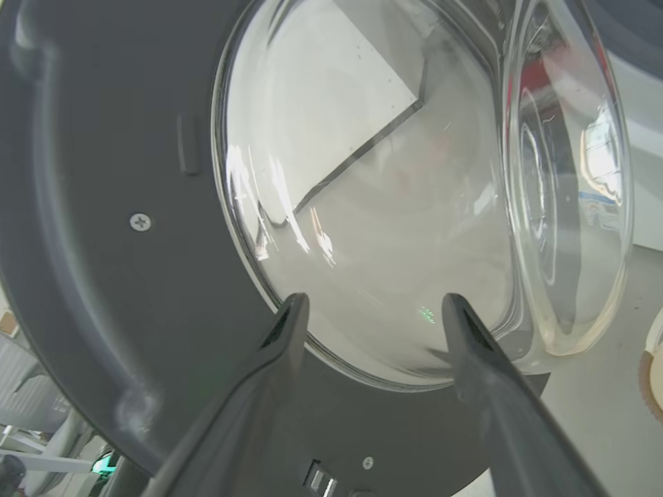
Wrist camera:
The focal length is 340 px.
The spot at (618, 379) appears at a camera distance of 48.0 cm.
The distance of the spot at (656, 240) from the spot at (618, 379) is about 23.8 cm.
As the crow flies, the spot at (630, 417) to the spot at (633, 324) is 15.9 cm.
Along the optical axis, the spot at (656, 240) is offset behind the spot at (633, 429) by 7.6 cm.
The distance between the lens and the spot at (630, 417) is 43.6 cm.
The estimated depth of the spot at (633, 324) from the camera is 51.1 cm.
